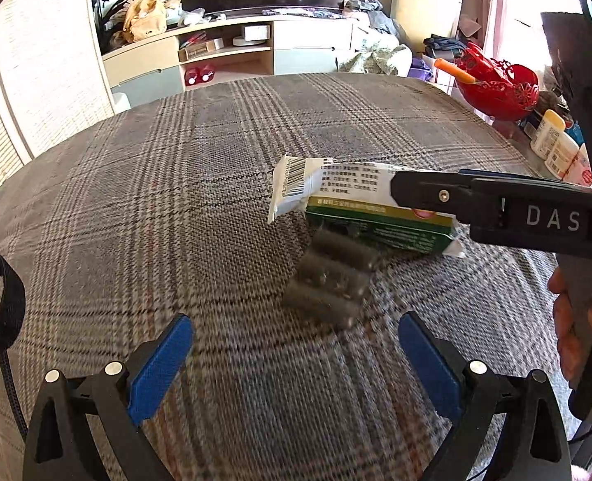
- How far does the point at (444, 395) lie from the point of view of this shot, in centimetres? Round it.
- 6 centimetres
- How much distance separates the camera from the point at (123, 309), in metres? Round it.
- 0.13 metres
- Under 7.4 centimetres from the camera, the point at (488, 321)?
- No
